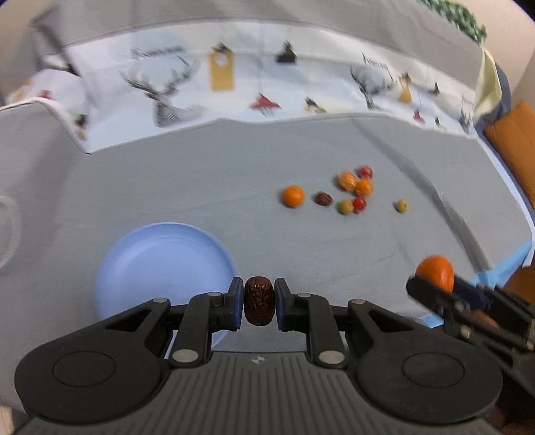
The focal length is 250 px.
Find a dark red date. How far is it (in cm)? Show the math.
Position in the image: (259, 300)
Edges: (259, 276), (259, 326)
Span in pixels = 326 - 276 = 50 px
True span ≈ 2.8 cm
Distance from the camera = focal length · true span / span in pixels = 250 · 2.8 / 50 = 14.0 cm
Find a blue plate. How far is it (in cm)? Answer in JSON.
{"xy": [161, 264], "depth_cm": 32.5}
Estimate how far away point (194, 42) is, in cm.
45.6
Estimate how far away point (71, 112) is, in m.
0.37
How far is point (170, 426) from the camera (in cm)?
3.5
